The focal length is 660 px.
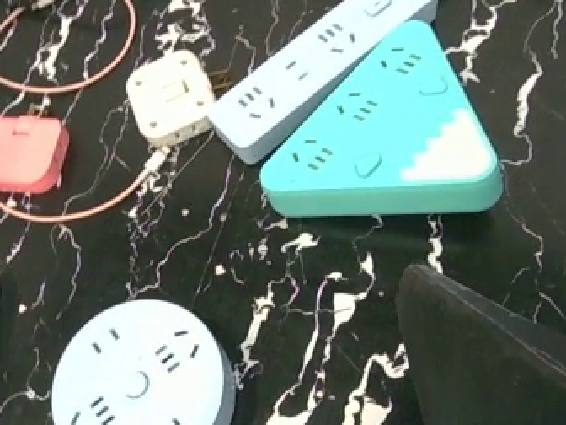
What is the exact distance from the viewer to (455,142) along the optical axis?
0.38 m

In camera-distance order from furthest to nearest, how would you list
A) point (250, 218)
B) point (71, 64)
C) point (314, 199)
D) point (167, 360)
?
1. point (71, 64)
2. point (250, 218)
3. point (314, 199)
4. point (167, 360)

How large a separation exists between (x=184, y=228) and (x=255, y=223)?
0.155 feet

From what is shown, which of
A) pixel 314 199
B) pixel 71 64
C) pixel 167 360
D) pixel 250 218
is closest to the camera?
pixel 167 360

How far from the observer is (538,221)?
0.40 metres

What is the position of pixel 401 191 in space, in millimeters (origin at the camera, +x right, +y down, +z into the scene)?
(65, -12, 375)

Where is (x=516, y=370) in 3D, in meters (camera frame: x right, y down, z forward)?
(0.032, 0.022, 0.095)

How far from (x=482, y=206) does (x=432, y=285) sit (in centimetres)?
25.8

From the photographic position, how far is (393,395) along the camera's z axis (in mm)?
368

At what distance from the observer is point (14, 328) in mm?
420

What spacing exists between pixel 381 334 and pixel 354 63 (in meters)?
0.17

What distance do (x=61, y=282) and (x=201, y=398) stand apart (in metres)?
0.14

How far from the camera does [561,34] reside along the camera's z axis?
0.45 meters

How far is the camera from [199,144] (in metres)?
0.46

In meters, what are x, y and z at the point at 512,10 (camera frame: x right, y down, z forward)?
(0.155, -0.137, 0.462)

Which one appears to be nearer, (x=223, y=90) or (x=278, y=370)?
(x=278, y=370)

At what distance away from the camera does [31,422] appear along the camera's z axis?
39.2 centimetres

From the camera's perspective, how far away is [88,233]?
44.2 cm

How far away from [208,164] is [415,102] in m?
0.14

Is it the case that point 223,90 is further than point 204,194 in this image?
Yes

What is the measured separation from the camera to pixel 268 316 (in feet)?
1.31

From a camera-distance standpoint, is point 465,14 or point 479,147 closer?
point 479,147

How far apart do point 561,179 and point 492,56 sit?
0.321 ft
